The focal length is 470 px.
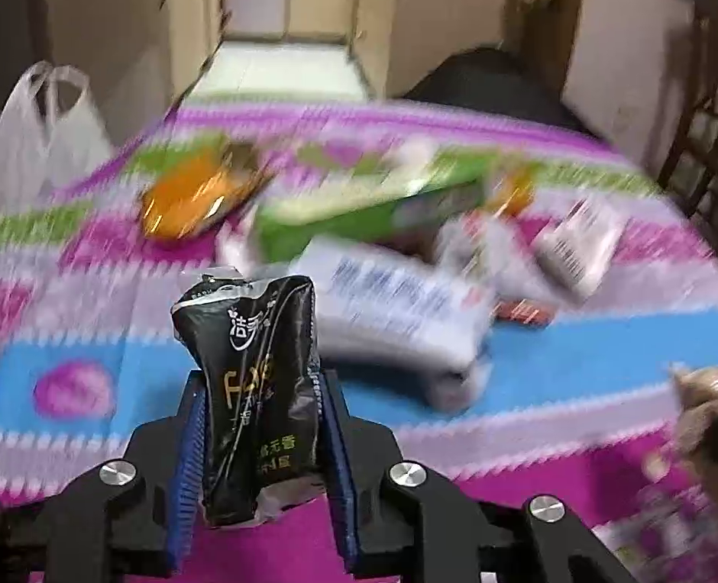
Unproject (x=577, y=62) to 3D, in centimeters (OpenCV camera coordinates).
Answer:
(78.1, -74.1, 133.8)

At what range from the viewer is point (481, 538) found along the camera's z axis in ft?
0.235

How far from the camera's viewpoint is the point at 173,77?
1.550 metres

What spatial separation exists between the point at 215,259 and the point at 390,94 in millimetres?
1594

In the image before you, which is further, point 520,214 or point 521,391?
point 520,214

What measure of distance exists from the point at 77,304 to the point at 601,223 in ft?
1.321

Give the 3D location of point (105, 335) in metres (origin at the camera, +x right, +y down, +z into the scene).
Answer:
(-0.136, 0.026, 0.227)

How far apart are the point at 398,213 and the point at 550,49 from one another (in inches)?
59.59

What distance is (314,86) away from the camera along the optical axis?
2.168m

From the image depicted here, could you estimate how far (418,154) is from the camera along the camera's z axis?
36.5cm

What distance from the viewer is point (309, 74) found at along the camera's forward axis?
7.668 feet

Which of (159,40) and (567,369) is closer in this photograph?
(567,369)

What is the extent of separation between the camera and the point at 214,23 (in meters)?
2.246

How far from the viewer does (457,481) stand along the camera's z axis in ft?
0.660

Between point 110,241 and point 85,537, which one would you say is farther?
point 110,241

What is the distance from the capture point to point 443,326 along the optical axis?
219mm

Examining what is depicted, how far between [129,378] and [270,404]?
136mm
